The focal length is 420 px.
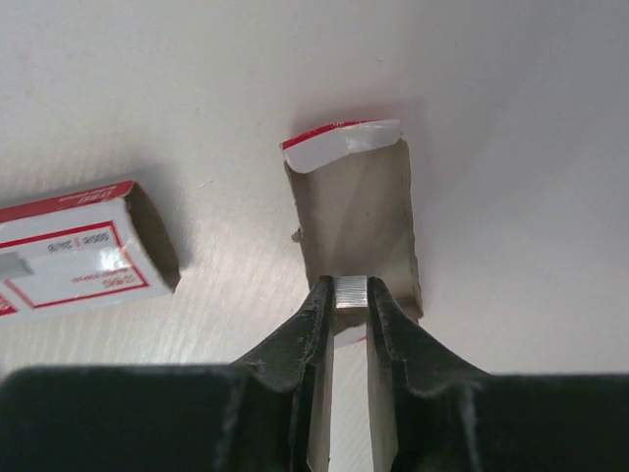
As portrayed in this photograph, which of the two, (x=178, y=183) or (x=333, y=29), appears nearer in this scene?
(x=333, y=29)

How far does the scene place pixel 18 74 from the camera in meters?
0.14

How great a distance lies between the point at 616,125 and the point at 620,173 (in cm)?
1.7

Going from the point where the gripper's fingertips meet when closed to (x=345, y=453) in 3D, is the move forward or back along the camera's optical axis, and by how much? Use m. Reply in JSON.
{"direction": "forward", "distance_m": 0.048}

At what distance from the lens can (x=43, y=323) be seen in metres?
0.17

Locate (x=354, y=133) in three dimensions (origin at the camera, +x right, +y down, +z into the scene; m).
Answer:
(0.012, -0.032, 0.129)

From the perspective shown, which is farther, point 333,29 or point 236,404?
point 333,29

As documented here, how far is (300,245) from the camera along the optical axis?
0.15 meters

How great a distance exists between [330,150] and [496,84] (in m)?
0.06

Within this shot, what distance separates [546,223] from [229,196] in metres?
0.11

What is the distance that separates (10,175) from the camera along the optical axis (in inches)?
5.84

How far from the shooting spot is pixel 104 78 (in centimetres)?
13.4

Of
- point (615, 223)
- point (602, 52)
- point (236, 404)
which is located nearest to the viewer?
point (236, 404)

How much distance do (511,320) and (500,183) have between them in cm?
5.9

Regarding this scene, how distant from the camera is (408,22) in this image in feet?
0.40

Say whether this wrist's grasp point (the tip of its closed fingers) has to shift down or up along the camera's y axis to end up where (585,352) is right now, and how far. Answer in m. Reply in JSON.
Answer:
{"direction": "down", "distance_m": 0.032}

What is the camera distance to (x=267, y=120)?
0.14 metres

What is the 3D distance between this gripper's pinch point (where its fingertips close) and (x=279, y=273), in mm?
28

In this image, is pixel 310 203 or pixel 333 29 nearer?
pixel 333 29

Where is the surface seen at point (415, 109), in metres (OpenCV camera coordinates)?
(0.032, -0.040, 0.132)

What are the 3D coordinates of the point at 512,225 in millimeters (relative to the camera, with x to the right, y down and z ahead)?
(72, -4, 146)

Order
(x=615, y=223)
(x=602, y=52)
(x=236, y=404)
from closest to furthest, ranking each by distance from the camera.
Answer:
(x=236, y=404) < (x=602, y=52) < (x=615, y=223)

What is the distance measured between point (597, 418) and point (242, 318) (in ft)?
0.48

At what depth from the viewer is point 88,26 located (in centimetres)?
12.8

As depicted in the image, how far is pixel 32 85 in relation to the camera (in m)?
0.14

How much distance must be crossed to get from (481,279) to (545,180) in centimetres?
4.3

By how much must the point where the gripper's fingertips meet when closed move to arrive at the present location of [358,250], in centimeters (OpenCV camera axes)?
(0.3, -1.2, 0.2)
